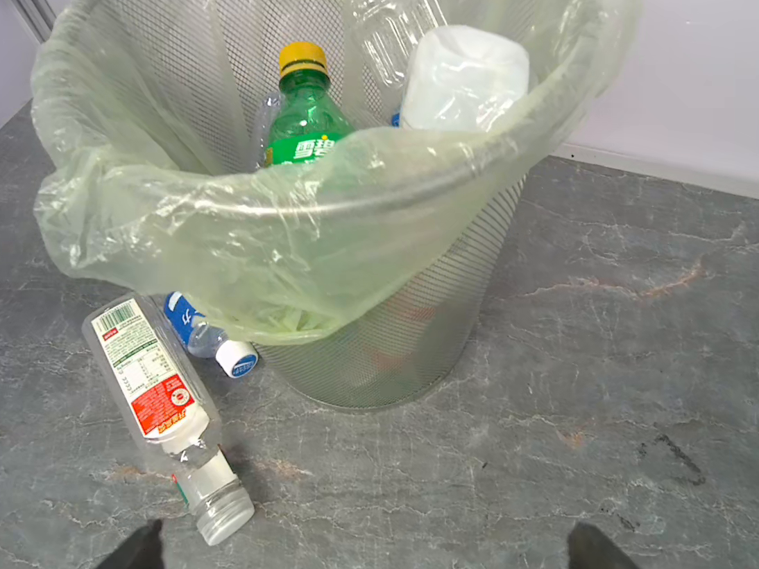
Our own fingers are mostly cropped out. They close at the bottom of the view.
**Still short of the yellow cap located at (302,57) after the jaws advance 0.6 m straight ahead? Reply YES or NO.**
NO

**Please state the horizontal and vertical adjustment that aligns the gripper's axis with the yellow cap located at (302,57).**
0.042 m to the left and 0.079 m up

